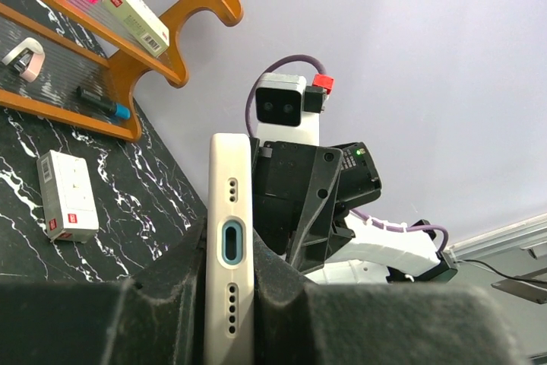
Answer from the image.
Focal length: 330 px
(1) If I'm looking through this camera, how far away is the small white box near 63,174 (meters)?
Solution: 0.426 meters
(2) How long is the small white box near 63,174 in actual size (meters)?
Solution: 0.118 meters
(3) How much distance separates the camera from the phone near 229,342 (meters)?
Solution: 0.078 meters
